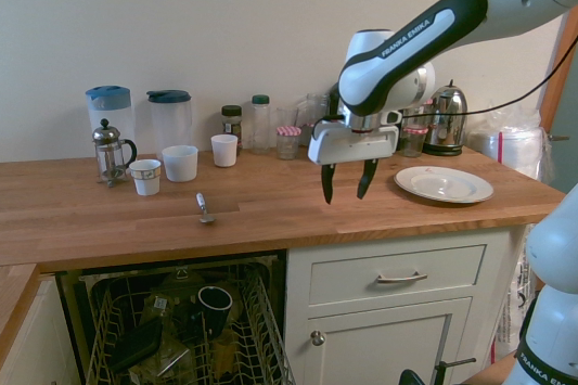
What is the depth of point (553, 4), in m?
0.535
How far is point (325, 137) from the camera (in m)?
0.846
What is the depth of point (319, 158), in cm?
86.3
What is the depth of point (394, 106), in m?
0.728
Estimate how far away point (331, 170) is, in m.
0.896
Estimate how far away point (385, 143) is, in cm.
90.8
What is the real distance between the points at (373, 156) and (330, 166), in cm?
10.0
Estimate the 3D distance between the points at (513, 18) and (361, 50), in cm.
26.7
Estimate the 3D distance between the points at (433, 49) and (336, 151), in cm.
30.0
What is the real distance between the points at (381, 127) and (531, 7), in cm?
35.4
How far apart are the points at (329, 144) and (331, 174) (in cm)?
6.9
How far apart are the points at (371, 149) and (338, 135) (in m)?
0.092
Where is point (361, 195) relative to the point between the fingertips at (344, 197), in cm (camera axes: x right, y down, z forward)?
4.0, -0.5, 0.6
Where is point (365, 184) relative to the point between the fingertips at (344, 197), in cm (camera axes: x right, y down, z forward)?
4.5, -2.8, -0.9
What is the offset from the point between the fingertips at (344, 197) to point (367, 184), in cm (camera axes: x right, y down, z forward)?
4.8, -2.8, -0.7
